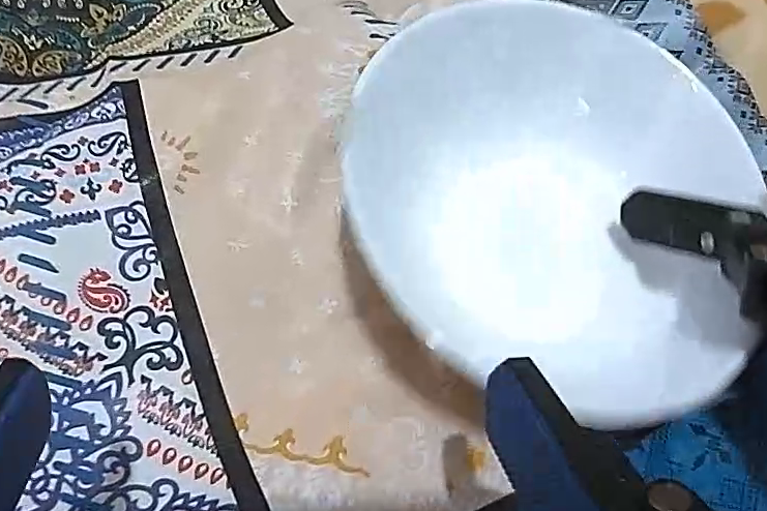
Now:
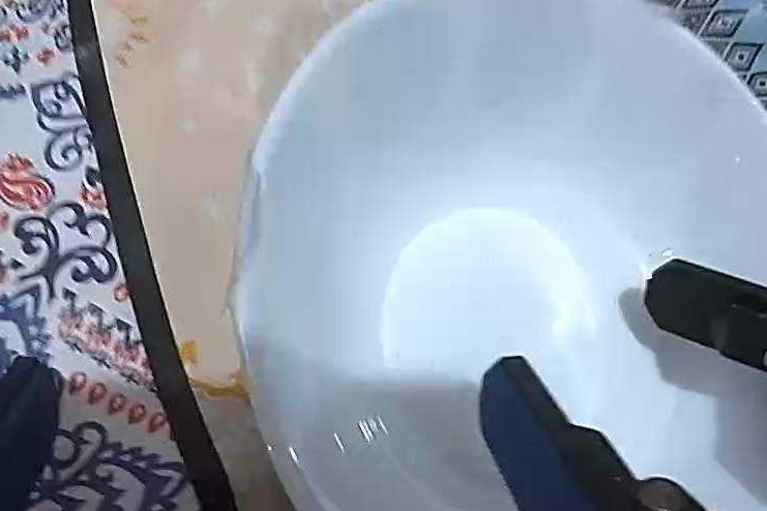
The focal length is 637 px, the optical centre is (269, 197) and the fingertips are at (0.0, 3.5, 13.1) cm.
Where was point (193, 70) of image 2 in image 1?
[238, 196]
